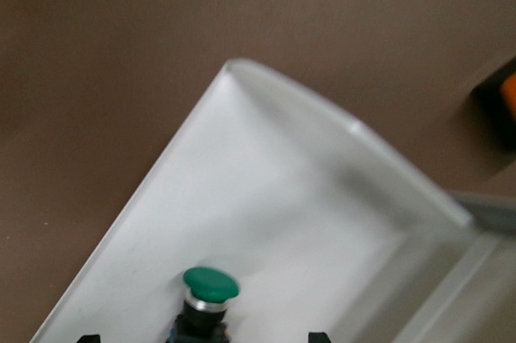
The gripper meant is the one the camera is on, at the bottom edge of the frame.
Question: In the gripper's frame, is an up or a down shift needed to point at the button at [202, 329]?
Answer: In gripper coordinates, pointing straight at the button at [202, 329] requires the gripper to move down.

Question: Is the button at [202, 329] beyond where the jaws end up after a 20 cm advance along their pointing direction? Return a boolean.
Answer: false

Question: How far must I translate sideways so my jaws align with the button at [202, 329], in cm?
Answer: Roughly 0.6 cm to the left for the button at [202, 329].

